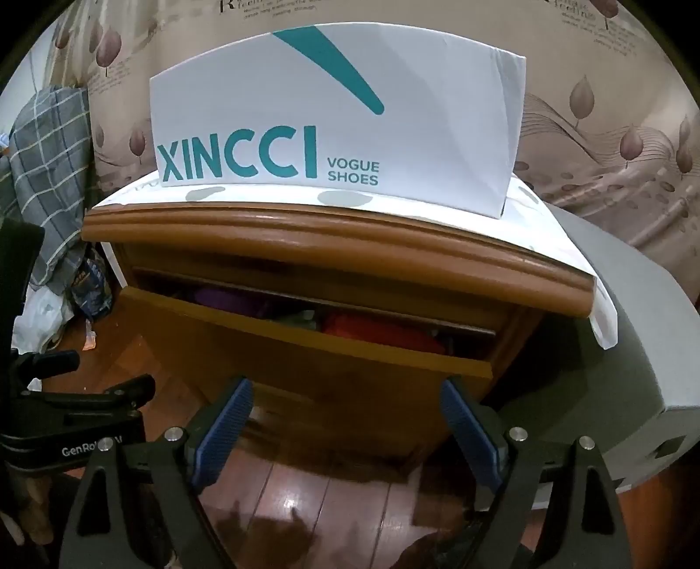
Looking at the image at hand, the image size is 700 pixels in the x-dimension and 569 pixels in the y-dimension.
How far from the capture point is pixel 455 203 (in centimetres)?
15.4

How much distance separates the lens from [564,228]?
10.48 inches

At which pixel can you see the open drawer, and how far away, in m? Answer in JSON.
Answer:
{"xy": [306, 350], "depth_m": 0.204}

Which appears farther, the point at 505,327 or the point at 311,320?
the point at 311,320

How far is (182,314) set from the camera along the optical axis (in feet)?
0.718

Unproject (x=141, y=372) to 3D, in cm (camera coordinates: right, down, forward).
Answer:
(-56.9, 19.4, 57.0)

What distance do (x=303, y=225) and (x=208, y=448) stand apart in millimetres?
116

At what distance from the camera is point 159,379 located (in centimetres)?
56.4

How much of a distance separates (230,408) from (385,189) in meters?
0.150

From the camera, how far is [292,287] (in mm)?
208

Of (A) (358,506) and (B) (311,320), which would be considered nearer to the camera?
(B) (311,320)

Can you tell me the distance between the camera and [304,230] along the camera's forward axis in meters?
0.142

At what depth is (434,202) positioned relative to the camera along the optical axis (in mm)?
157

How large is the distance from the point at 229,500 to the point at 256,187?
539 millimetres

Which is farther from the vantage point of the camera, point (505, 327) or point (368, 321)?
point (368, 321)

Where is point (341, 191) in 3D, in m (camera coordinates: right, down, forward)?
(-0.003, -0.068, 0.156)

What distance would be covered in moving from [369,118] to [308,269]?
0.366ft

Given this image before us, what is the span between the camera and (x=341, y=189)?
0.165m
